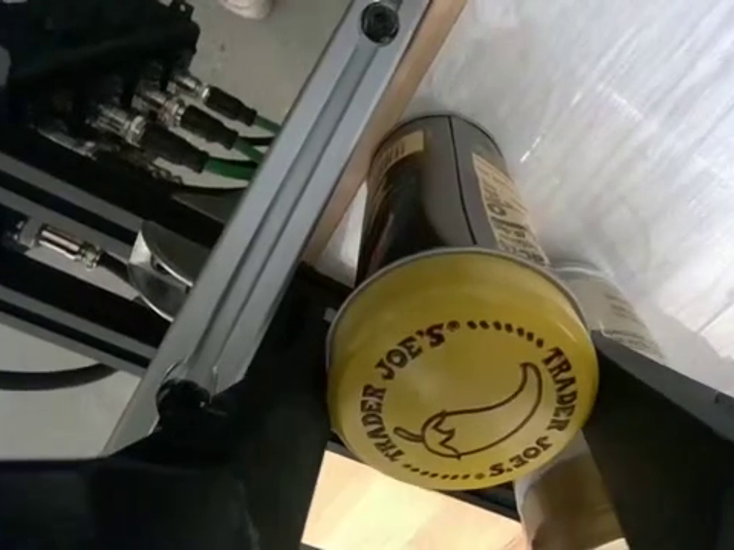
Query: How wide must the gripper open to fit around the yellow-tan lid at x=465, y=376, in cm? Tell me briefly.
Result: Side to side, the width of the yellow-tan lid at x=465, y=376 is about 4.7cm.
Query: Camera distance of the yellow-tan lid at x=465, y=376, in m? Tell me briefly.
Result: Seen from the camera, the yellow-tan lid at x=465, y=376 lies at a depth of 0.085m.
